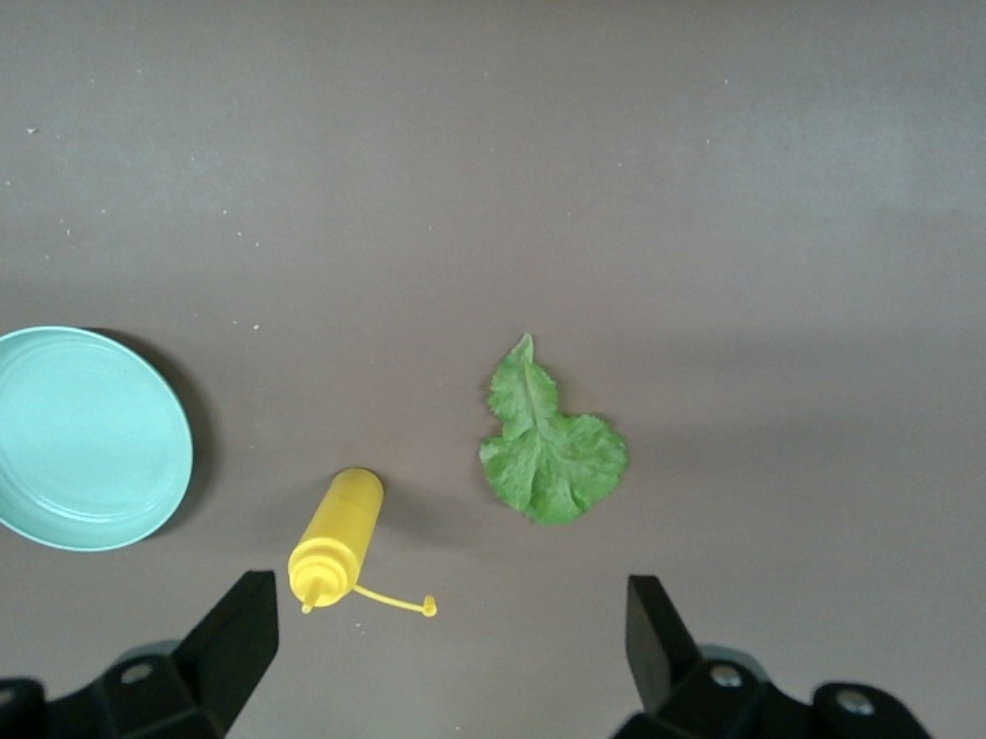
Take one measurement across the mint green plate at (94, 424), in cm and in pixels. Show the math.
Real span ≈ 19.2 cm
Edge pixels: (96, 334), (96, 550)
Apparent span = 550 - 334 = 216 px
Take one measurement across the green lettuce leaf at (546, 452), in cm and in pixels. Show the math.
Real span ≈ 14.0 cm
Edge pixels: (491, 390), (593, 504)
Apparent span = √((593 - 491)² + (504 - 390)²) = 153 px
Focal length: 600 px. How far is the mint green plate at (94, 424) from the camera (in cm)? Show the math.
Depth = focal length × real span / apparent span = 600 × 19.2 / 216 = 53.3 cm
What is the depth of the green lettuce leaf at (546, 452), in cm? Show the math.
Depth = focal length × real span / apparent span = 600 × 14.0 / 153 = 54.9 cm
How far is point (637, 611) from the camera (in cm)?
13.6
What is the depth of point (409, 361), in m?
0.512
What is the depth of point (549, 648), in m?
0.581
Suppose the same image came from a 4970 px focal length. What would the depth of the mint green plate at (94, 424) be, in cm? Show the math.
Depth = focal length × real span / apparent span = 4970 × 19.2 / 216 = 441.8 cm
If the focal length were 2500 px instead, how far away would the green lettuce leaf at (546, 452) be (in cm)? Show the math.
Depth = focal length × real span / apparent span = 2500 × 14.0 / 153 = 228.8 cm
